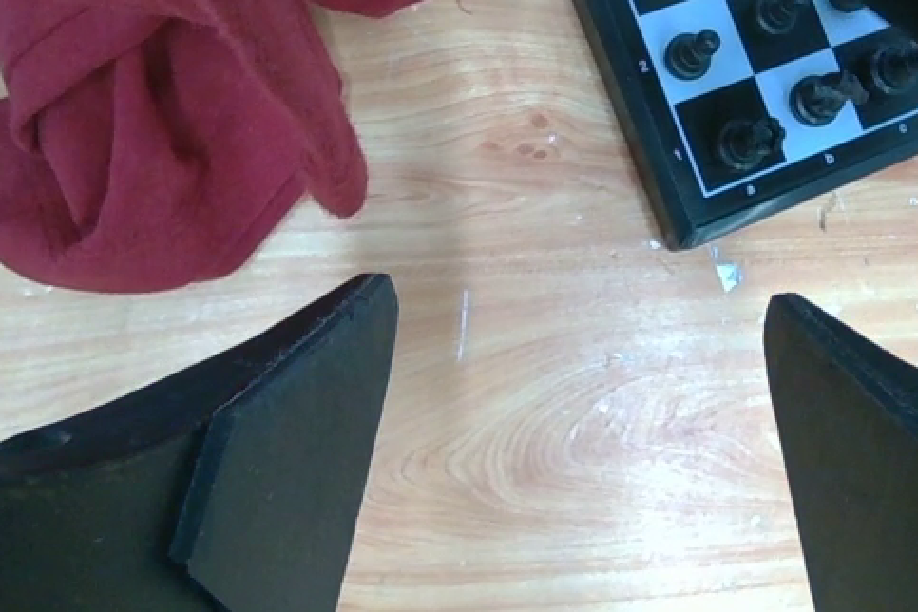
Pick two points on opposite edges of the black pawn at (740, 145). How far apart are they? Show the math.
Real size ≈ 2.2 cm
Edge pixels: (717, 147), (781, 143)
Size in pixels = √((781 − 717)² + (147 − 143)²) = 64 px
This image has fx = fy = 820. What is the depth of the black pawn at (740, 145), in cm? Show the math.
Depth = focal length × real size / size in pixels = 820 × 2.2 / 64 = 28.2 cm
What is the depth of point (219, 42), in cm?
23.0
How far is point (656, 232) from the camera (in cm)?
28.7
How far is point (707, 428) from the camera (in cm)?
28.5
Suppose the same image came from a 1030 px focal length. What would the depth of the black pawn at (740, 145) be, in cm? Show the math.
Depth = focal length × real size / size in pixels = 1030 × 2.2 / 64 = 35.4 cm
